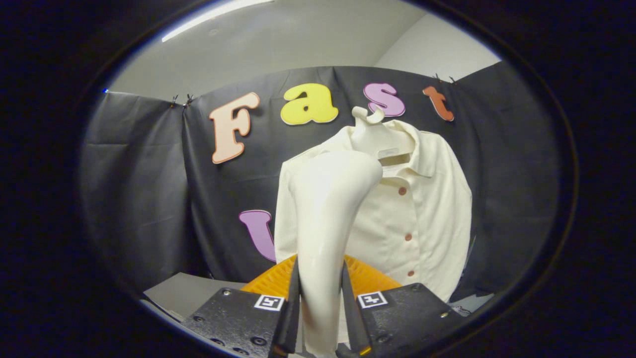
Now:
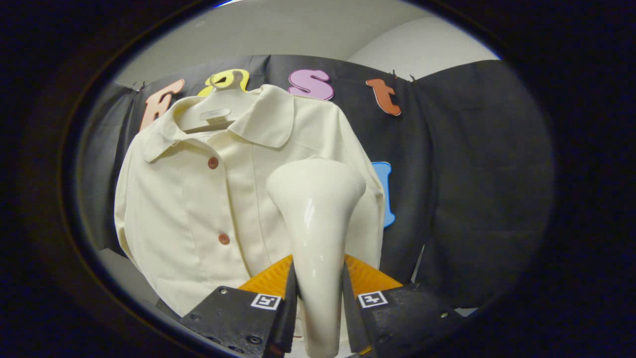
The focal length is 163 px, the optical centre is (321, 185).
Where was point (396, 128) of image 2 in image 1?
[453, 133]
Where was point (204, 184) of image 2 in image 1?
[402, 203]
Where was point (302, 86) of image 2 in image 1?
[379, 101]
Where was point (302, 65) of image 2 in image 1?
[367, 78]
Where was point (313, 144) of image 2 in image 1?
[444, 171]
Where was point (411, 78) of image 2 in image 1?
[451, 80]
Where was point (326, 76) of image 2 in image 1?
[393, 90]
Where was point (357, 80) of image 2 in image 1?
[415, 90]
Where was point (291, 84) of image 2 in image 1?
[369, 100]
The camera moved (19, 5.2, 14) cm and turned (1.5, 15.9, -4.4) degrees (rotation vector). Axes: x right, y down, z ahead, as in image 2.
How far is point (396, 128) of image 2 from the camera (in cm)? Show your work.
In image 1: (453, 133)
Lens distortion: too large to triangulate
Depth ≈ 67.8 cm
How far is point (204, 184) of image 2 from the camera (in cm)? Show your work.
In image 1: (402, 203)
Lens distortion: too large to triangulate
Depth ≈ 14.6 cm
